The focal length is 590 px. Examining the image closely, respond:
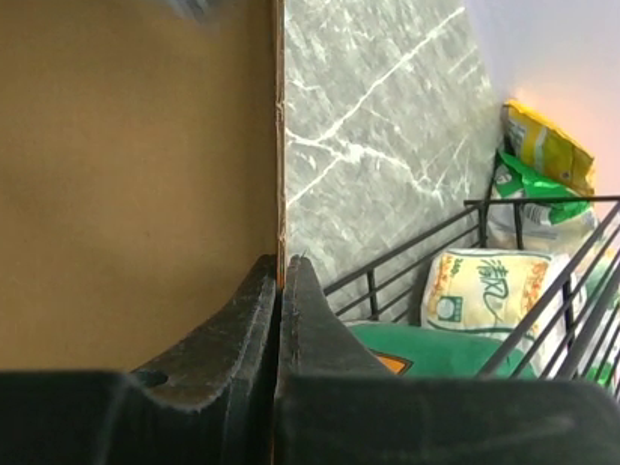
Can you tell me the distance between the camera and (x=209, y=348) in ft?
0.292

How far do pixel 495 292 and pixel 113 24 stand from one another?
33.8cm

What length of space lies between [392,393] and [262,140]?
0.395ft

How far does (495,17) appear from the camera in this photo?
0.603 m

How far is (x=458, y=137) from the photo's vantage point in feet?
1.861

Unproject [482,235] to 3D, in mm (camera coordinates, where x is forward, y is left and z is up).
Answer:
(583, -169, -2)

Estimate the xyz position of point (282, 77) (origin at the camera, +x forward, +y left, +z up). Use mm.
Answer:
(141, 7, 37)

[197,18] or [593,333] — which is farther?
[593,333]

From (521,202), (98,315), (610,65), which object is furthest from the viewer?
(610,65)

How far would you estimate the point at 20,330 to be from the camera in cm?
18.3

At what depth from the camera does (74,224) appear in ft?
0.571

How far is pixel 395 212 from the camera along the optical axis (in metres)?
0.463

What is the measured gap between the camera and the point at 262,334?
3.78 inches

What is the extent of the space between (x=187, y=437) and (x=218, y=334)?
47 millimetres

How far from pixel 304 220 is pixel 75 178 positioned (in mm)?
205

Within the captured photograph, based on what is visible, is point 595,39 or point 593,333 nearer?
point 593,333

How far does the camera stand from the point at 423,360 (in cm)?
27.6

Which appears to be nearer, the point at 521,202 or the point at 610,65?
the point at 521,202

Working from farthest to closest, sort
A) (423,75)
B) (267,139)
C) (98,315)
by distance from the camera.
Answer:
(423,75) > (98,315) > (267,139)

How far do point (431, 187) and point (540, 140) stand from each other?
180 mm

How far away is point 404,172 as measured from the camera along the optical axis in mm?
476

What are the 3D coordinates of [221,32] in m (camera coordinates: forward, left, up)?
(0.151, 0.023, 0.052)

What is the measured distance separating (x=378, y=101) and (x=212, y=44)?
1.007 feet
